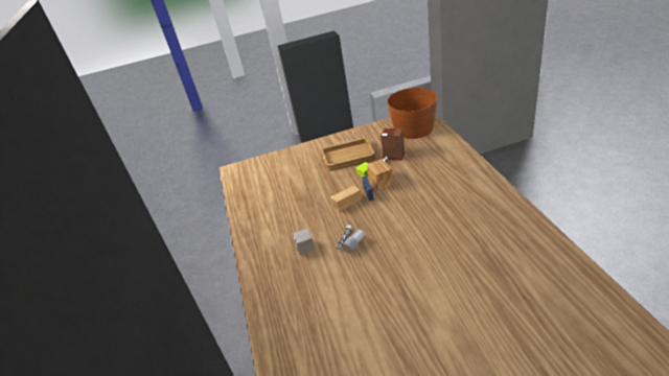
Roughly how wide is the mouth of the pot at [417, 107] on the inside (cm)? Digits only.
13
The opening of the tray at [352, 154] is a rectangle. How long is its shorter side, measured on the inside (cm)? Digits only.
8
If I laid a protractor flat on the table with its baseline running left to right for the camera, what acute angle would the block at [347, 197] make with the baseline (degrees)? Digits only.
31
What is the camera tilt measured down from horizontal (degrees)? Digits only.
37
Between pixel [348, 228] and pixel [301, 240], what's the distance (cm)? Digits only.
11
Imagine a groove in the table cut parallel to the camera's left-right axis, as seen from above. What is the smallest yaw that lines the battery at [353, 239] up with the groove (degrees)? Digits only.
51
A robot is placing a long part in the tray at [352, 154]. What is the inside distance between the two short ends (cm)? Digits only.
12
